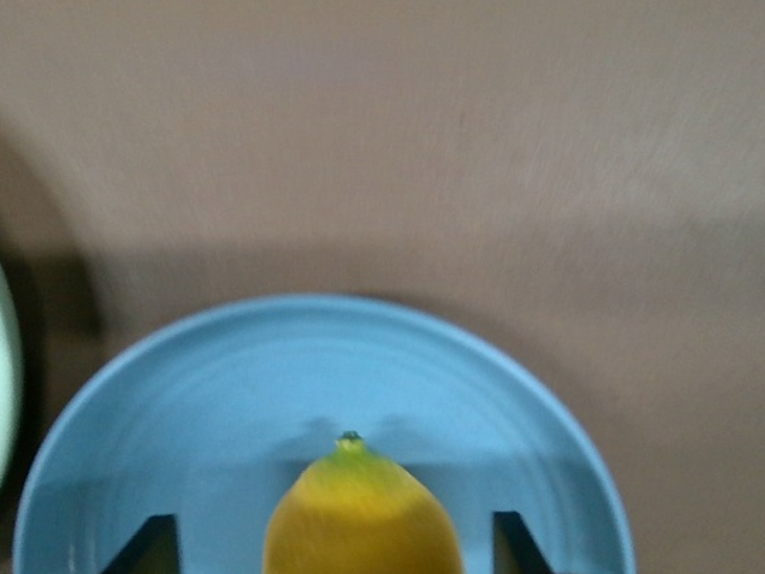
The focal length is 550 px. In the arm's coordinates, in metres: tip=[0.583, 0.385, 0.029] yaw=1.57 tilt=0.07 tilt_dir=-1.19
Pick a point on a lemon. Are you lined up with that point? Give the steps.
Lemon: pixel (363, 561)
Going straight down, the gripper lands at: (337, 522)
Gap right in the image ≈ 0.010 m
Gap up in the image ≈ 0.000 m
Image right, in the arm's axes = (cos(yaw), sin(yaw)) = (cos(1.57), sin(1.57)) = (0.001, 1.000)
Image up, in the arm's axes = (-sin(yaw), cos(yaw)) = (-1.000, 0.001)
Move = gap right · image right + gap up · image up = 0.010 · (0.001, 1.000) + 0.000 · (-1.000, 0.001) = (0.000, 0.010) m
New position = tip + move = (0.583, 0.385) + (0.000, 0.010) = (0.583, 0.395) m
Distance to move = √(0.000² + 0.010²) = 0.010 m
Lined up (within 0.02 m)? 0.010 < 0.02, so yes
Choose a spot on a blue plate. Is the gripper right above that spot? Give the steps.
Blue plate: pixel (200, 406)
Going straight down, the gripper lands at: (337, 522)
Gap right in the image ≈ -0.051 m
Gap up in the image ≈ 0.027 m
Image right, in the arm's axes = (cos(yaw), sin(yaw)) = (cos(1.57), sin(1.57)) = (0.001, 1.000)
Image up, in the arm's axes = (-sin(yaw), cos(yaw)) = (-1.000, 0.001)
Move = gap right · image right + gap up · image up = -0.051 · (0.001, 1.000) + 0.027 · (-1.000, 0.001) = (-0.027, -0.051) m
New position = tip + move = (0.583, 0.385) + (-0.027, -0.051) = (0.556, 0.334) m
Distance to move = √((-0.027)² + (-0.051)²) = 0.058 m
Lined up (within 0.02 m)? 0.058 ≥ 0.02, so no
